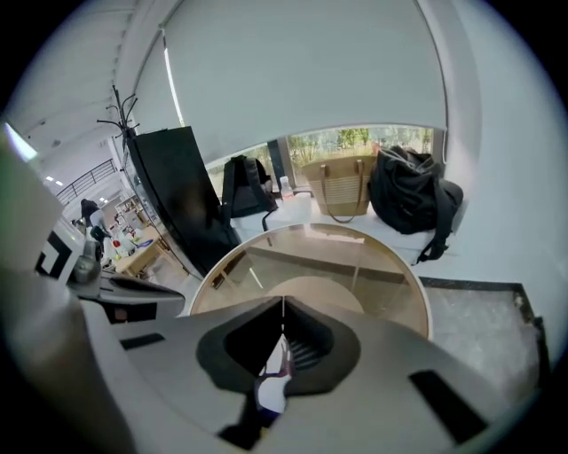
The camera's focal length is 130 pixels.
Point column 173, row 166 is farther from the camera than point column 384, row 213 by 9.9 centimeters.
Point column 239, row 238 appears at a camera distance of 105.4 centimeters.
The camera sees point column 377, row 214 at a depth of 49.9 centimeters.
Point column 229, row 144 has a depth from the camera of 77.3 centimeters.
Point column 316, row 203 has a depth from the camera of 76.4 centimeters.
Point column 330, row 188 has a depth from the camera of 55.6 centimeters.
Point column 377, row 214 and point column 229, row 144 sit about 95.0 centimeters from each other.
